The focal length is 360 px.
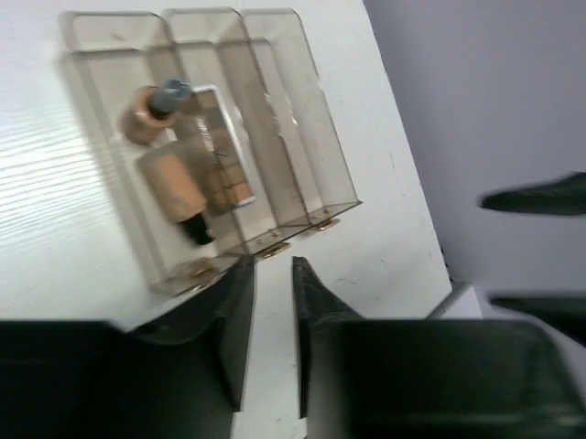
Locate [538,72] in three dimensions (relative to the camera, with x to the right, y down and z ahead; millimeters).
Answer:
(330, -197, 464)

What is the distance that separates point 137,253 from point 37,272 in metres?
0.08

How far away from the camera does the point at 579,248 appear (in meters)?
0.51

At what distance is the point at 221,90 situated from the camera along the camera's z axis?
1.296 ft

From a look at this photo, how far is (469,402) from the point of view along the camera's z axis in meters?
0.03

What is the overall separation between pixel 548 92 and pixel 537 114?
0.095ft

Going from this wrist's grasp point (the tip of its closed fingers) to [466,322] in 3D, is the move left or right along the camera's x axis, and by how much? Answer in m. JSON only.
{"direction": "right", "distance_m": 0.023}

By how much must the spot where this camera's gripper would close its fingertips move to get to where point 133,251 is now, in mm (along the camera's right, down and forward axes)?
(-136, 9, 182)

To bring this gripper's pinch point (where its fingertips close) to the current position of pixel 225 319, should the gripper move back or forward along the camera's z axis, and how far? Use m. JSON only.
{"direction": "back", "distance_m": 0.068}

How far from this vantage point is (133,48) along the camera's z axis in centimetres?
34.4

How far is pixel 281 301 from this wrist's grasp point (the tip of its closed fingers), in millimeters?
283

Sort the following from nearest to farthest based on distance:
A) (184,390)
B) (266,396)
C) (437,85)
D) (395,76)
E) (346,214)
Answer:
(184,390)
(266,396)
(346,214)
(437,85)
(395,76)

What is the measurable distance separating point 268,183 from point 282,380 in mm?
231

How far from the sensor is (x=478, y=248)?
24.54 inches

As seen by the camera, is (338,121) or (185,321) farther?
(338,121)

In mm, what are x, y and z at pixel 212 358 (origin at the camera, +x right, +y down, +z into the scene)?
(-13, 23, 61)

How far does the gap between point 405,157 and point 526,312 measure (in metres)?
0.49

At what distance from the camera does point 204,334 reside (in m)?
0.07

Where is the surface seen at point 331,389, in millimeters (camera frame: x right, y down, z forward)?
(5, 18, 38)

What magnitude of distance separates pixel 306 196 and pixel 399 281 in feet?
0.71

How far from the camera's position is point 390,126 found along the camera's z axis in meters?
0.56

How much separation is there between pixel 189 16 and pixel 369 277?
15.22 inches

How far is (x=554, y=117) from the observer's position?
47.2 centimetres

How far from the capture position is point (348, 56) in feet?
1.71

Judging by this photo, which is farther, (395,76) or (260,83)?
(395,76)

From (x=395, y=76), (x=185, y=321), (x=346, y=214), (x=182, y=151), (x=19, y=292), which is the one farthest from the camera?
(x=395, y=76)

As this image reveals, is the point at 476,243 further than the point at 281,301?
Yes
